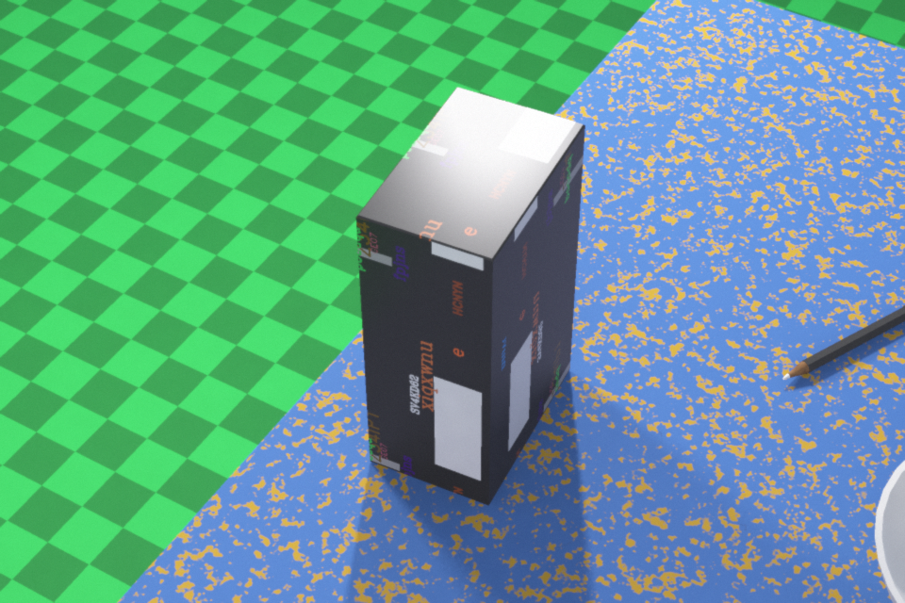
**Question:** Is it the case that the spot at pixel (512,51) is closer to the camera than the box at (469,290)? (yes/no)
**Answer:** no

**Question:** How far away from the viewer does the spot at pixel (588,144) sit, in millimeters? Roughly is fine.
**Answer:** 1011

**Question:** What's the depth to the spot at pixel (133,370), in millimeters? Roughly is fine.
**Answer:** 1731

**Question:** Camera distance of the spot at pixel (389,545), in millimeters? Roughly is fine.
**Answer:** 807

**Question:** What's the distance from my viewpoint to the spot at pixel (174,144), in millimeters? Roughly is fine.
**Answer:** 1979

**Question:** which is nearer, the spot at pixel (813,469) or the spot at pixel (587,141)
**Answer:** spot at pixel (813,469)

